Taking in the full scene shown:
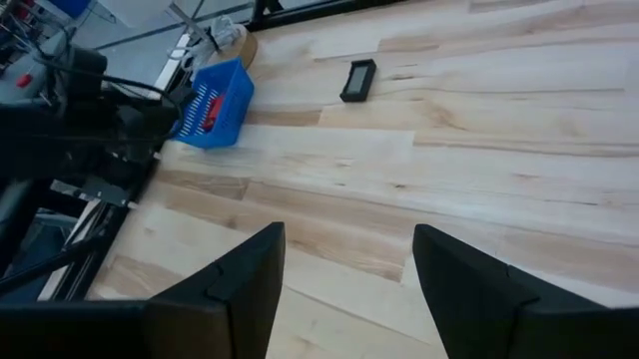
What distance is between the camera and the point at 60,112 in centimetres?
34.6

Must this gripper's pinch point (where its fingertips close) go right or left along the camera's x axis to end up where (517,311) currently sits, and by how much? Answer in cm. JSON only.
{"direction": "right", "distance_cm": 2.5}

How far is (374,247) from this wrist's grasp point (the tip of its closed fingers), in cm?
26.0

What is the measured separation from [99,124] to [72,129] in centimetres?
2.7

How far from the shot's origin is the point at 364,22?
521 millimetres

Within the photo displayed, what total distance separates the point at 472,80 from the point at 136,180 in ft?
2.001

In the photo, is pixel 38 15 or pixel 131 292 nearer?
pixel 131 292

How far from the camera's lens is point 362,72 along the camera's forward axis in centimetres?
46.2

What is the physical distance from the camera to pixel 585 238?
270mm

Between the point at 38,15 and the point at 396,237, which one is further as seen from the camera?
the point at 38,15

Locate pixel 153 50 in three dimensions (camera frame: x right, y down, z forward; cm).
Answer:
(-180.3, -142.0, 348.8)

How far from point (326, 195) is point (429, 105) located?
170mm

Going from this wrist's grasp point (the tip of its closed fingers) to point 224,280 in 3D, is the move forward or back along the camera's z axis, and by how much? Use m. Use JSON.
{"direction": "back", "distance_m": 0.044}

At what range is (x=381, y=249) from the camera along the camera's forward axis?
1.159 feet

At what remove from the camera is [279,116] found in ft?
1.741

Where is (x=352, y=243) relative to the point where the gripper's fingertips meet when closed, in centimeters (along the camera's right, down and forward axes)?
(2.8, 5.3, 26.3)

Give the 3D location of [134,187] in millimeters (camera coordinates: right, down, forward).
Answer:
(-362, 13, 630)

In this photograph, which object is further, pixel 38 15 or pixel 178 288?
pixel 38 15

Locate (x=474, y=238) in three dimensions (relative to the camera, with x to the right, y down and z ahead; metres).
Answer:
(0.150, 0.056, 0.312)

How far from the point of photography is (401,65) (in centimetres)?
44.6

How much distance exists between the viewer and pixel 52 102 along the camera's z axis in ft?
1.155

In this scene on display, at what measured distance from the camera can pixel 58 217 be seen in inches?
56.36

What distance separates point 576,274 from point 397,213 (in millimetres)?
163

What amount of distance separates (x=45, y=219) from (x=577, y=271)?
1.833 metres

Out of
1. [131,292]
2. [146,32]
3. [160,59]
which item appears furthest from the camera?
[146,32]

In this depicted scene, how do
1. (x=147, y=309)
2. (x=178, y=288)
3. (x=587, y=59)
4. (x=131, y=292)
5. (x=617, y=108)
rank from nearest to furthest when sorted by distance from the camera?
1. (x=147, y=309)
2. (x=178, y=288)
3. (x=617, y=108)
4. (x=587, y=59)
5. (x=131, y=292)

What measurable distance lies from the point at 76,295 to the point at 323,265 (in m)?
0.503
